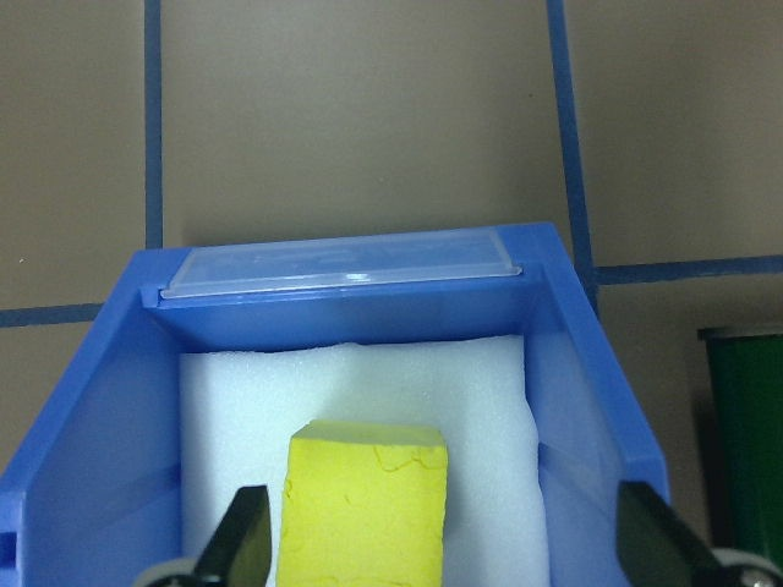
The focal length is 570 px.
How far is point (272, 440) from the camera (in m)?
0.274
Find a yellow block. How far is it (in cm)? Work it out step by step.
Location: (365, 504)
Opposite edges: (282, 502), (446, 511)
Apparent size = √((446 - 282)² + (511 - 502)²) = 164 px
True size ≈ 6.1 cm
Distance = focal length × true size / apparent size = 570 × 6.1 / 164 = 21.2 cm
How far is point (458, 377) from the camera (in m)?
0.275
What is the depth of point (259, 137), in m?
0.328
